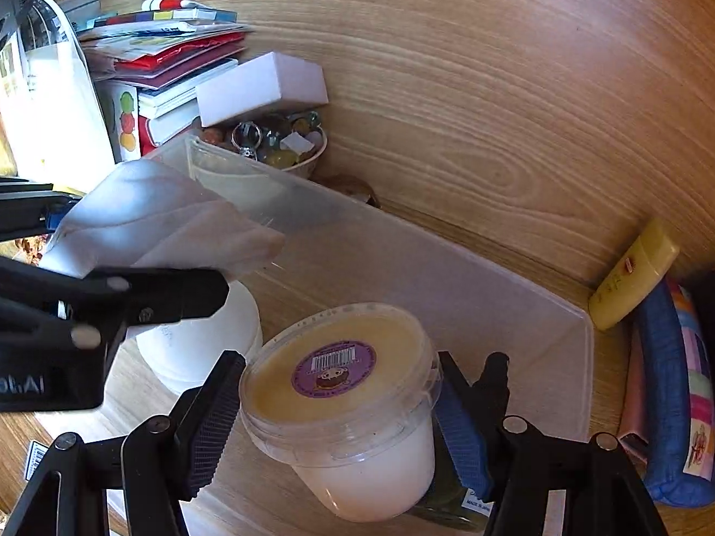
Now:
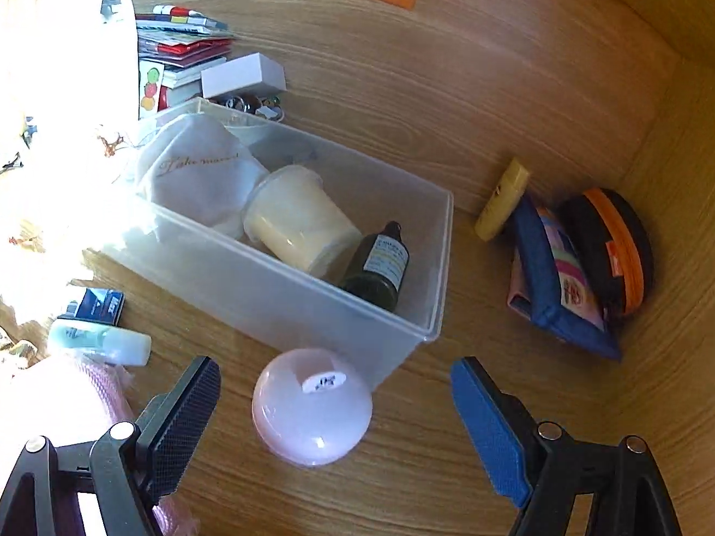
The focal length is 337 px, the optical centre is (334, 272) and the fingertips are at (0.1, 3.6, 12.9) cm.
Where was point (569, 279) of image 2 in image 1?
[699, 428]
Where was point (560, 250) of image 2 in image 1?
[696, 373]
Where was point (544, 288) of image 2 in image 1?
[672, 450]
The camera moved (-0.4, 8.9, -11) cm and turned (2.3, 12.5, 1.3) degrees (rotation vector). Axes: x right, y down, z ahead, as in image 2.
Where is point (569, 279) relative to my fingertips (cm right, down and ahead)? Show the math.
In image 1: (699, 428)
Lens distortion: too large to triangulate
Estimated depth ≈ 24.3 cm
Right of the camera ≈ 20.6 cm
Down from the camera ≈ 0.6 cm
From the fingertips = (right, down, depth) - fingertips = (20.6, 0.6, 24.3) - (0.1, 3.6, 12.9) = (20.5, -3.0, 11.4) cm
Between the fingers? no
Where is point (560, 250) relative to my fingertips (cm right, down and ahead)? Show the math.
In image 1: (696, 373)
Lens distortion: too large to triangulate
Estimated depth ≈ 26.8 cm
Right of the camera ≈ 21.5 cm
Down from the camera ≈ -2.1 cm
From the fingertips = (right, down, depth) - fingertips = (21.5, -2.1, 26.8) - (0.1, 3.6, 12.9) = (21.4, -5.7, 13.9) cm
Between the fingers? no
